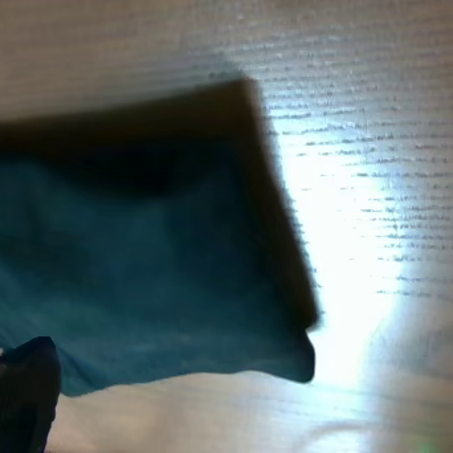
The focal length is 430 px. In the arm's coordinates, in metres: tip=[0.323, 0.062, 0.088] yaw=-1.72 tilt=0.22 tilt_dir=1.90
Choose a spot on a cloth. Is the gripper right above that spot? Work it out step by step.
Cloth: pixel (93, 249)
Spot straight below the gripper: (316, 175)
Error right in the image ≈ -0.079 m
Error up in the image ≈ -0.017 m
Image right, in the arm's axes = (cos(yaw), sin(yaw)) = (cos(-1.72), sin(-1.72)) = (-0.149, -0.989)
Image up, in the arm's axes = (-sin(yaw), cos(yaw)) = (0.989, -0.149)
Move = error right × image right + error up × image up = -0.079 × (-0.149, -0.989) + (-0.017) × (0.989, -0.149) = (-0.005, 0.081) m
Target = tip + move = (0.323, 0.062) + (-0.005, 0.081) = (0.318, 0.143) m
Distance to move = √((-0.005)² + 0.081²) = 0.081 m
Lined up (within 0.02 m)? 0.081 ≥ 0.02, so no
